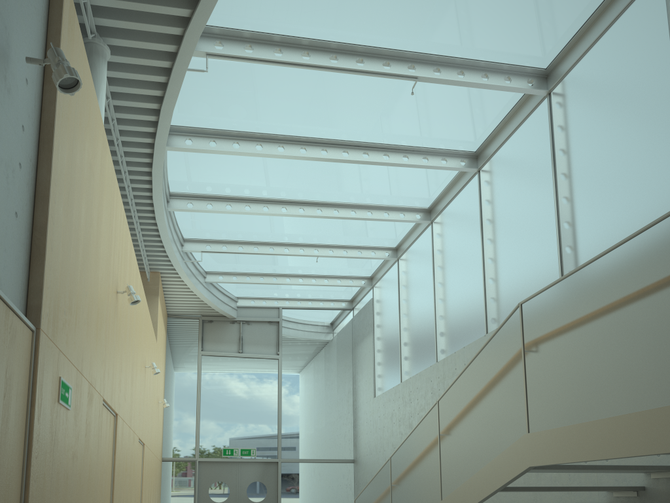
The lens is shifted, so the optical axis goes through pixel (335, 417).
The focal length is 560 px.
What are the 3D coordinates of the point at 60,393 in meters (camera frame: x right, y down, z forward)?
(-1.58, -0.14, 3.21)

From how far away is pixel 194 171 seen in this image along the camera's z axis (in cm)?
816

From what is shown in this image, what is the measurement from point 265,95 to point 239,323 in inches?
305

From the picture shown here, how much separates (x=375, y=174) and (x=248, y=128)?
7.24 feet

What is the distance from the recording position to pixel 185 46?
5102 mm

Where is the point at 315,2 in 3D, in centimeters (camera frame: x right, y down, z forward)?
(-19, -400, 535)

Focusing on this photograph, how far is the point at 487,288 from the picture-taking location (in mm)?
7901

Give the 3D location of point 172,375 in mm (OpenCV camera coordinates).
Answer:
(-3931, -1025, 13438)

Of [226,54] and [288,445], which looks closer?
[226,54]

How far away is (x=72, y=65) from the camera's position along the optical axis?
330cm

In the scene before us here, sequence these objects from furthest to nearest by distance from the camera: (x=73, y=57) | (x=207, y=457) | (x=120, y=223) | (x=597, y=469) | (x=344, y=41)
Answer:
(x=207, y=457)
(x=344, y=41)
(x=120, y=223)
(x=597, y=469)
(x=73, y=57)

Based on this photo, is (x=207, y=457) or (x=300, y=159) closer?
(x=300, y=159)

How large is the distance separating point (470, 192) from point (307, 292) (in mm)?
6134

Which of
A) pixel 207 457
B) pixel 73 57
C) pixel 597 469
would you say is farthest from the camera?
pixel 207 457

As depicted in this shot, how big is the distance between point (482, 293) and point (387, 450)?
458 centimetres

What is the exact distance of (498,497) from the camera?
7408mm

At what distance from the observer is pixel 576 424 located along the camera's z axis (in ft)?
11.7

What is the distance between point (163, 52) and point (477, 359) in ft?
13.7

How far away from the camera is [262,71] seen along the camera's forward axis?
245 inches

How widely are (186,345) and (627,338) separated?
11.8m

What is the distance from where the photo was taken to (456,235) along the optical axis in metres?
8.92

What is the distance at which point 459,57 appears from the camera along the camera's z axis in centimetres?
623

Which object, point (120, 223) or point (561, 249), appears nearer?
point (120, 223)
